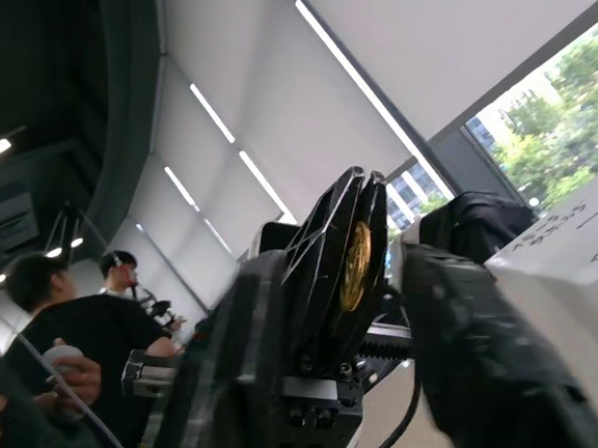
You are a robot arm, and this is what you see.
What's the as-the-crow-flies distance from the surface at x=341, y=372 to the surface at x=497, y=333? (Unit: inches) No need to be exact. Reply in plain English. The surface at x=341, y=372 and the surface at x=497, y=333 are 3 inches apart.
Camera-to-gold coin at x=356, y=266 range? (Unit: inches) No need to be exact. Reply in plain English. Judging by eye, the gold coin at x=356, y=266 is 4 inches from the camera.
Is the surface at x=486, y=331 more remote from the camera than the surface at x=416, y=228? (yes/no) no
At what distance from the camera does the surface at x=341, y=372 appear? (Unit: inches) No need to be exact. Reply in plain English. Measured from the camera, the surface at x=341, y=372 is 5 inches away.
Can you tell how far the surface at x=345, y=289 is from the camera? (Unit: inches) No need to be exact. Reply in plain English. The surface at x=345, y=289 appears at a camera distance of 4 inches.
